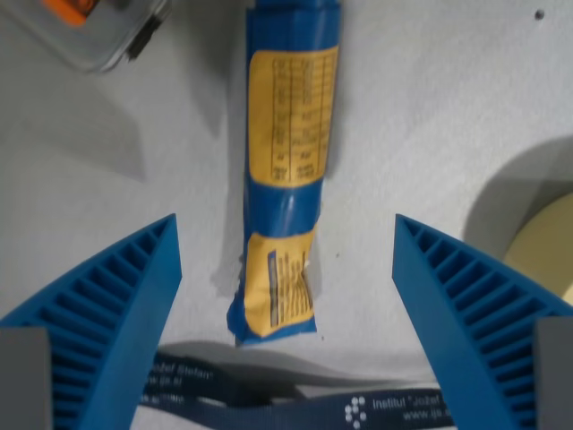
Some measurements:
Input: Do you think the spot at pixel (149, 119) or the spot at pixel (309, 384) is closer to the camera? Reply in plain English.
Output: Comparing the spot at pixel (149, 119) and the spot at pixel (309, 384), the smaller distance from the camera belongs to the spot at pixel (149, 119).
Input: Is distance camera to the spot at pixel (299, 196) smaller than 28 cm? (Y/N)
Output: Y.
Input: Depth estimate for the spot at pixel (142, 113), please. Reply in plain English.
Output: From the viewpoint of this photo, the spot at pixel (142, 113) is 22.8 cm away.
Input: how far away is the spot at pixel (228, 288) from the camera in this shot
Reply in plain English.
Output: The spot at pixel (228, 288) appears at a camera distance of 26.1 cm.
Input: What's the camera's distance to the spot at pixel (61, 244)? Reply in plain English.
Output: Measured from the camera, the spot at pixel (61, 244) is 25.0 cm away.
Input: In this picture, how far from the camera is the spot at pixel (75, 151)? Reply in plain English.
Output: The range from the camera to the spot at pixel (75, 151) is 23.3 cm.
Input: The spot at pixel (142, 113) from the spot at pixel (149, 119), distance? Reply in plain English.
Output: The actual distance between the spot at pixel (142, 113) and the spot at pixel (149, 119) is close to 0.4 cm.
